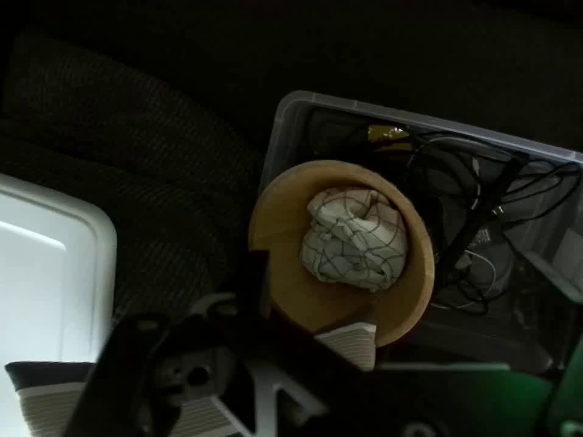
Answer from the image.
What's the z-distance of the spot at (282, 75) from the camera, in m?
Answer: The depth is 0.810 m.
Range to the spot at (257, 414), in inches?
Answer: I'd say 3.9 in.
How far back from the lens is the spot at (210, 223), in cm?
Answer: The camera is 73.9 cm from the spot at (210, 223).
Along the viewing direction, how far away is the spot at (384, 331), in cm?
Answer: Maybe 68.0 cm.
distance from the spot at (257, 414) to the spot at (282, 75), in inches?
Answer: Estimated: 30.4 in.
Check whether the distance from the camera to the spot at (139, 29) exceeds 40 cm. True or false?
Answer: true
